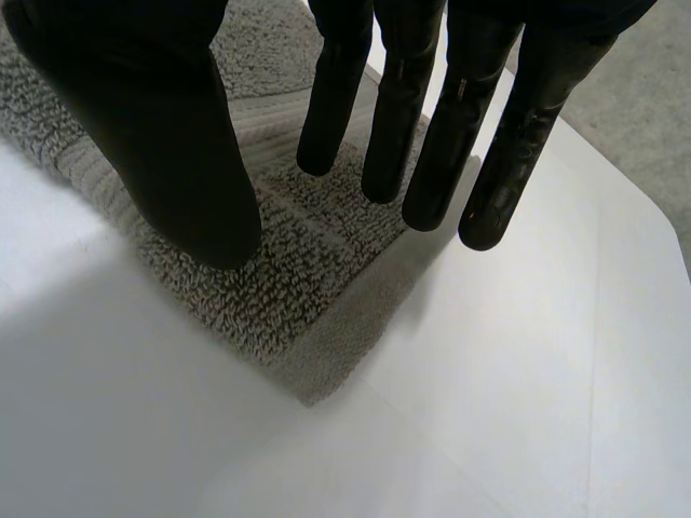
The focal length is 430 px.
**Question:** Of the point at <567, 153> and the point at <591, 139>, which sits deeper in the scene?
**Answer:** The point at <591, 139>

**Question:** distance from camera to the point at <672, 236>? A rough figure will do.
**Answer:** 50 cm

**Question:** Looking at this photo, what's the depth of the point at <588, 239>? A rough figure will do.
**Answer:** 33 cm

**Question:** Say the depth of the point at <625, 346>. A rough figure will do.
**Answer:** 26 cm

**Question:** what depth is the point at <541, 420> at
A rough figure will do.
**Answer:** 18 cm

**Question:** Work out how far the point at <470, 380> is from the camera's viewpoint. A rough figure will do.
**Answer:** 17 cm

